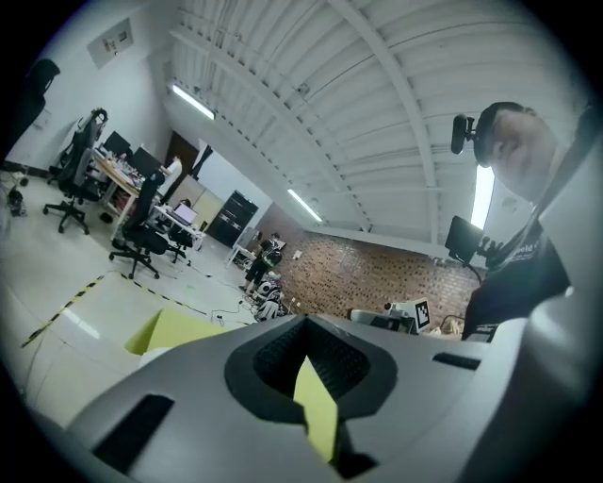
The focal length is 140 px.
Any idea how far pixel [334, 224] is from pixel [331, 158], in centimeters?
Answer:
222.7 cm
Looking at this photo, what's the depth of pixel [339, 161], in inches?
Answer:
82.9 in
